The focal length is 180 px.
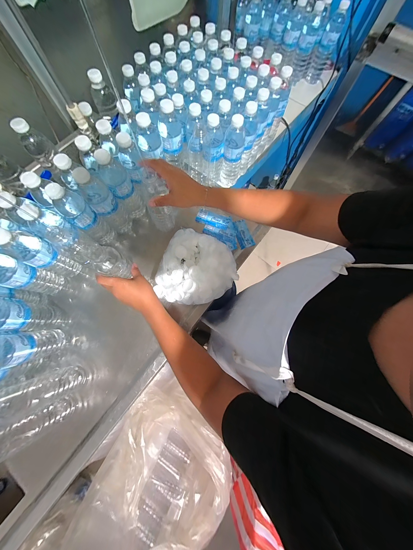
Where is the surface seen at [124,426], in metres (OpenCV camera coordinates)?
(-0.282, 0.525, 0.618)

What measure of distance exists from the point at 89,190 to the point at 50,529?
1.509 m

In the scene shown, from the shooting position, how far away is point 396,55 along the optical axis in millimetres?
665

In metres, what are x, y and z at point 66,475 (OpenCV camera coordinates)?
(-0.311, 0.448, 0.399)

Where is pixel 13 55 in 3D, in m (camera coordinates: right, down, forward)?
(-0.437, -0.497, 0.406)

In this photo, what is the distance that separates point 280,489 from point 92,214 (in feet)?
1.829

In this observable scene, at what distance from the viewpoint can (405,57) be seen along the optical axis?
657mm

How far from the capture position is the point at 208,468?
0.526 m

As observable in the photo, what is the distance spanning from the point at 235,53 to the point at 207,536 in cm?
147.6

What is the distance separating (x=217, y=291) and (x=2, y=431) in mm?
472

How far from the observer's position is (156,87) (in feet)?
1.605

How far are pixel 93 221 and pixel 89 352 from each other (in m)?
0.350

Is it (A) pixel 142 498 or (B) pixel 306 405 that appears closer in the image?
(B) pixel 306 405

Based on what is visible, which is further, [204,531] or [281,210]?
[204,531]

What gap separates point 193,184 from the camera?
1.263 feet

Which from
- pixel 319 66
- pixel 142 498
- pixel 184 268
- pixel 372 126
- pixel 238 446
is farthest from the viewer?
pixel 372 126

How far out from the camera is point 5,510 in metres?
0.647

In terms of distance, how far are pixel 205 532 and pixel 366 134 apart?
2666mm

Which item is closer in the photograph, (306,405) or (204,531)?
(306,405)

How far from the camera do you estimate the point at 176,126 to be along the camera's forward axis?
51.5cm

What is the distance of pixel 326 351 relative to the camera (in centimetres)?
18.4

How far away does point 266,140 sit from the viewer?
69.0 centimetres

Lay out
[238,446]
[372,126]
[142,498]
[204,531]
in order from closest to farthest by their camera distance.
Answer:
[238,446] < [204,531] < [142,498] < [372,126]
